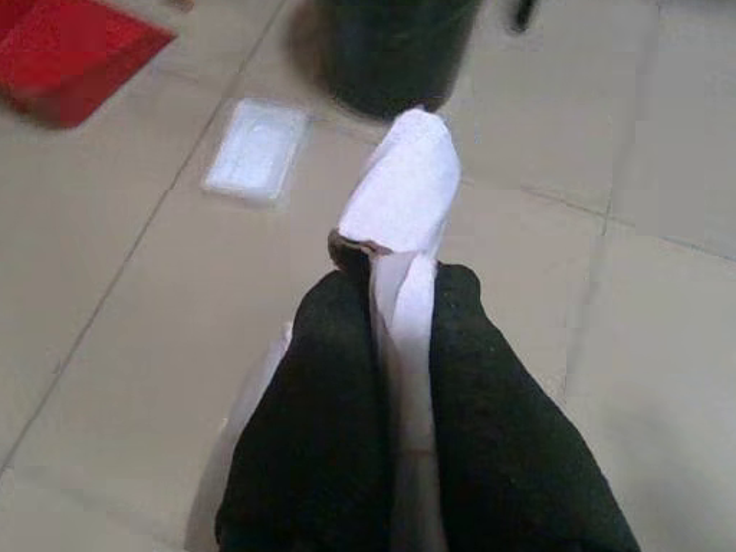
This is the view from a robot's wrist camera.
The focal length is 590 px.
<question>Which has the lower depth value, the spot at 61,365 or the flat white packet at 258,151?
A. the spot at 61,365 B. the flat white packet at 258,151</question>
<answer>A.</answer>
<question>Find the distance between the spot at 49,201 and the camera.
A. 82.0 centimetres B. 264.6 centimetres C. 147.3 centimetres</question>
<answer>A.</answer>
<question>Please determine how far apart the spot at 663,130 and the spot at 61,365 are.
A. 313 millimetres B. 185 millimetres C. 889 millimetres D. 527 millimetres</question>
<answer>C.</answer>
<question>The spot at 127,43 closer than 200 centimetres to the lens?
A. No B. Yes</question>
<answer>B.</answer>
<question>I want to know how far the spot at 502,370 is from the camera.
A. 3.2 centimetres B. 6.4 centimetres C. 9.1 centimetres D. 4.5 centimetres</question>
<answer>B.</answer>
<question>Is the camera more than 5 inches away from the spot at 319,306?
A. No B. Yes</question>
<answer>A.</answer>
